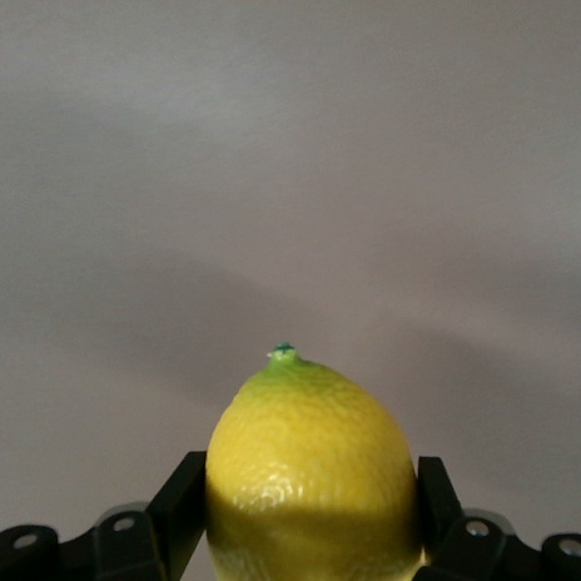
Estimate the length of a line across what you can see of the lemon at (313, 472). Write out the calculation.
Physical size ≈ 5.9 cm
Edges: (207, 472), (413, 472)
Size in pixels = 413 - 207 = 206 px
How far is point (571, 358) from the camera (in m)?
0.270
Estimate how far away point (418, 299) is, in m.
0.271
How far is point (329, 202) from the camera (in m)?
0.264
